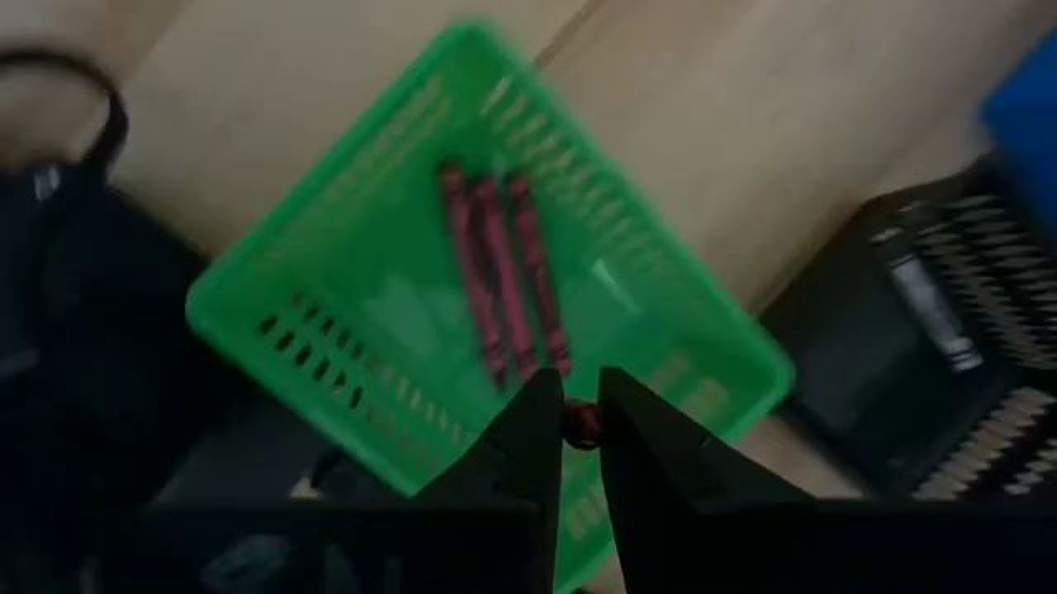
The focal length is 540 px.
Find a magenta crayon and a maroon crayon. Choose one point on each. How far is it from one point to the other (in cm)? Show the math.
Magenta crayon: pixel (486, 192), depth ≈ 19.9 cm
Maroon crayon: pixel (526, 221), depth ≈ 20.3 cm
Offset across the image ≈ 1.8 cm
Depth offset = 20.3 − 19.9 = 0.4 cm
Straight-line distance = √(offset across the image² + depth offset²) = √(1.8² + 0.4²) = 1.8 cm
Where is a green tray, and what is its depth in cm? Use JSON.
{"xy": [327, 302], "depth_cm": 19.8}
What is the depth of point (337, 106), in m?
0.19
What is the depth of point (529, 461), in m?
0.07
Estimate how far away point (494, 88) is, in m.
0.17
